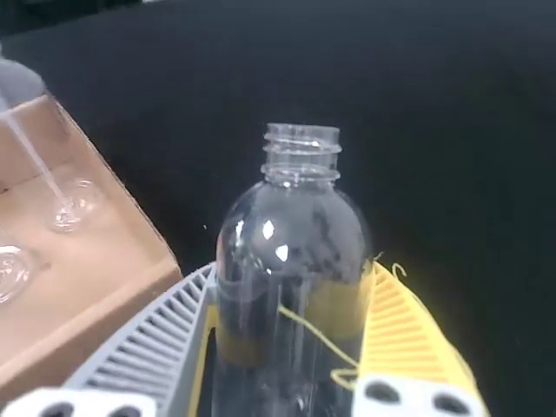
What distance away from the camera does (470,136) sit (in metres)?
0.311

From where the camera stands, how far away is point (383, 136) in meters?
0.313

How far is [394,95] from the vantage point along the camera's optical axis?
344mm

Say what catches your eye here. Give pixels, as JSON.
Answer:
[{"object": "clear open-necked bottle", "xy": [291, 287]}]

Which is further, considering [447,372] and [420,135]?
[420,135]

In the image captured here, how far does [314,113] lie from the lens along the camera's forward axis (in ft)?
1.086

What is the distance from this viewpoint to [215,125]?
12.67 inches

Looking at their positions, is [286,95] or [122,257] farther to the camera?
[286,95]

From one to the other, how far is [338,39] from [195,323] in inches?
14.47

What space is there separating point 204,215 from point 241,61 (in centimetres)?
18.1

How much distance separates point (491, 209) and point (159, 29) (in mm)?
350

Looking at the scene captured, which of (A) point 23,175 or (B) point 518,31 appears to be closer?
(A) point 23,175

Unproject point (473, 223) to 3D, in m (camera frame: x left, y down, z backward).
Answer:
(-0.134, 0.013, -0.260)

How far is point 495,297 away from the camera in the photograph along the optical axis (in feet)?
0.748

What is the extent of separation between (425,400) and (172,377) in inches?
1.96

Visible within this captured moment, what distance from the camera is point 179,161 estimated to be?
0.298m

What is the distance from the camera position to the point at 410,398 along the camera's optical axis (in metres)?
0.072

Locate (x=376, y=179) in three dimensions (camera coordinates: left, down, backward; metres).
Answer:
(-0.078, -0.018, -0.286)
